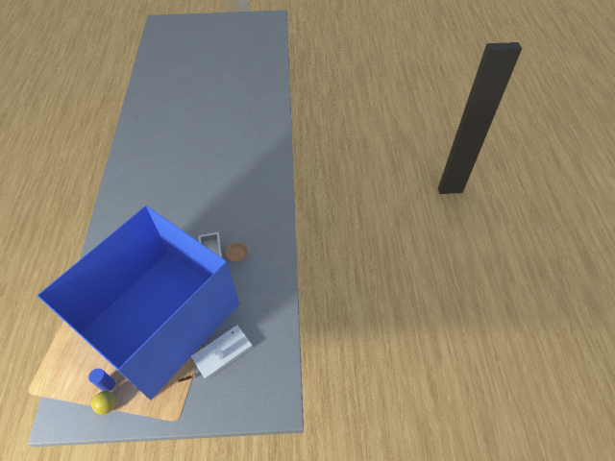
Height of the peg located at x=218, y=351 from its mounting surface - 2.9 cm
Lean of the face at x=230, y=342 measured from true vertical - 90°
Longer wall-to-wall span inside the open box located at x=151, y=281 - 25.9 cm
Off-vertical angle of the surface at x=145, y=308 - 90°
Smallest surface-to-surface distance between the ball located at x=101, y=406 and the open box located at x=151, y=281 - 3.6 cm
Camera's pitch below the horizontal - 55°
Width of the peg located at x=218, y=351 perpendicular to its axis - 1.5 cm
